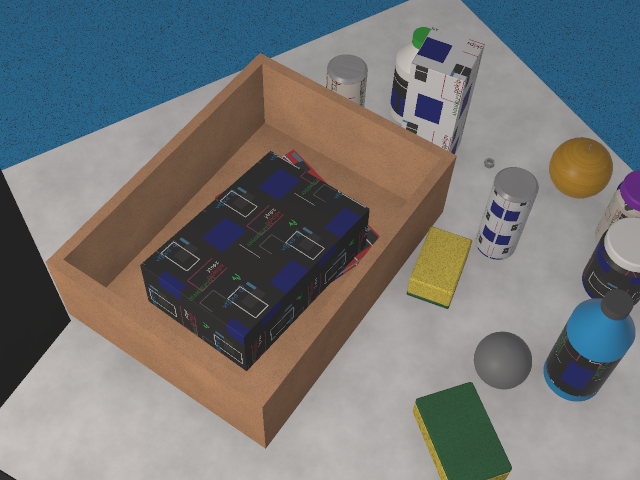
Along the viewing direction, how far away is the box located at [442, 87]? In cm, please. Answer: 105.1
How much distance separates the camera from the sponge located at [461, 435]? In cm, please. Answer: 95.2
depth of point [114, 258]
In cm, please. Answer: 106.1
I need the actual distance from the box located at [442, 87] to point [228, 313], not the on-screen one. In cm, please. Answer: 38.1
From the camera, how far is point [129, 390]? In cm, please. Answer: 100.8
